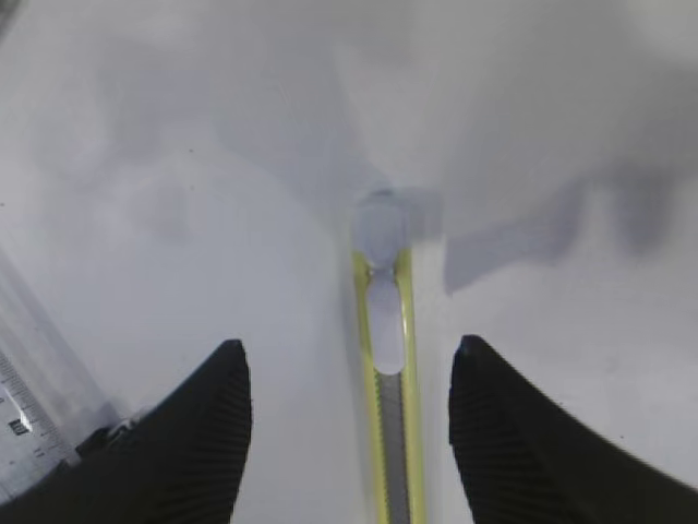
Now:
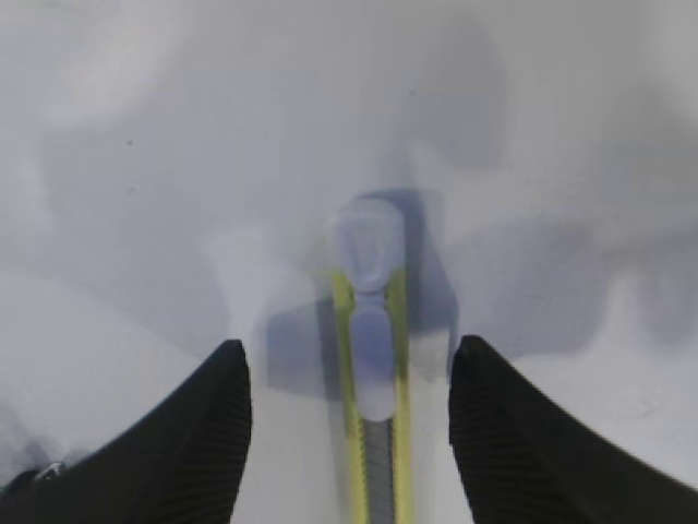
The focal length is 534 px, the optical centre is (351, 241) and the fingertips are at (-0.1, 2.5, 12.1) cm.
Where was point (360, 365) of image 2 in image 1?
[375, 328]
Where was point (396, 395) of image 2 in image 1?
[404, 353]
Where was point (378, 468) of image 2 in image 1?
[392, 419]
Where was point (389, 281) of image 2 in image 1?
[398, 259]
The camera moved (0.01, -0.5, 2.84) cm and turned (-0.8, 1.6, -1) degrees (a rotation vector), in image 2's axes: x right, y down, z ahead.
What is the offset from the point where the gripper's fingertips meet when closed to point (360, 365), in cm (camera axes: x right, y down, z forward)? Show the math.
In image 1: (375, 328)
Lens distortion: small
With the camera's turn undone = (375, 328) rotated by (0.8, -1.6, 1) degrees = (359, 321)
Shift in y = 321 − 365 = -44 px
Pixels from centre = 321 − 241 = 80 px
Depth = (focal length × move down − pixels from centre × move ahead) / shift = (534 × (-0.5) − 80 × 2.84) / (-44) = (-267 − 227.2) / (-44) = -494.2 / (-44) = 11.2 cm
Right of the camera = (x − centre x) × depth / focal length = (360 − 351) × 11.2 / 534 = 0.2 cm
Down from the camera = (y − centre y) × depth / focal length = (365 − 241) × 11.2 / 534 = 2.6 cm
From the fingertips = (right, down, depth) − fingertips = (0.2, 2.6, 11.2) − (-0.1, 2.5, 12.1) = (0.3, 0.1, -0.9) cm
Between the fingers? yes
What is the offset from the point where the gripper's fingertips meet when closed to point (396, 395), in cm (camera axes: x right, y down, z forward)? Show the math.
In image 1: (404, 353)
Lens distortion: small
With the camera's turn undone = (404, 353) rotated by (0.8, -1.6, 1) degrees = (387, 346)
Shift in y = 346 − 395 = -49 px
Pixels from centre = 346 − 241 = 105 px
Depth = (focal length × move down − pixels from centre × move ahead) / shift = (534 × (-0.5) − 105 × 2.84) / (-49) = (-267 − 298.2) / (-49) = -565.2 / (-49) = 11.5 cm
Right of the camera = (x − centre x) × depth / focal length = (396 − 351) × 11.5 / 534 = 1.0 cm
Down from the camera = (y − centre y) × depth / focal length = (395 − 241) × 11.5 / 534 = 3.3 cm
From the fingertips = (right, down, depth) − fingertips = (1.0, 3.3, 11.5) − (-0.1, 2.5, 12.1) = (1.1, 0.8, -0.6) cm
Between the fingers? yes
